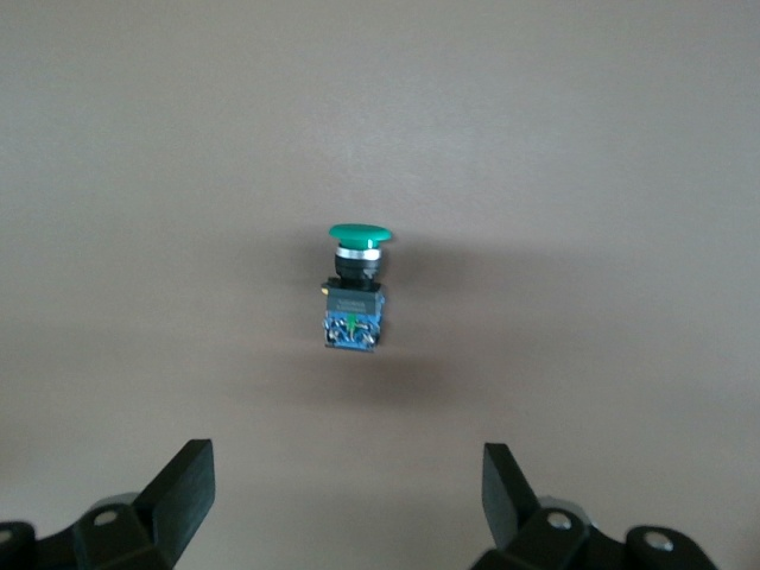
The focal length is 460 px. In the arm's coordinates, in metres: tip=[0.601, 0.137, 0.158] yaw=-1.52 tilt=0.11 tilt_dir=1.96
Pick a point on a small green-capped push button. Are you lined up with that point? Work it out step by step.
Small green-capped push button: pixel (358, 236)
Going straight down, the gripper lands at: (388, 338)
Gap right in the picture ≈ -0.014 m
Gap up in the picture ≈ 0.072 m
Picture right, in the arm's axes = (cos(yaw), sin(yaw)) = (cos(-1.52), sin(-1.52)) = (0.051, -0.999)
Picture up, in the arm's axes = (-sin(yaw), cos(yaw)) = (0.999, 0.051)
Move = gap right × picture right + gap up × picture up = -0.014 × (0.051, -0.999) + 0.072 × (0.999, 0.051) = (0.071, 0.018) m
Target = tip + move = (0.601, 0.137) + (0.071, 0.018) = (0.672, 0.155) m
Length of the move = √(0.071² + 0.018²) = 0.073 m
Lined up (within 0.02 m)? 0.073 ≥ 0.02, so no
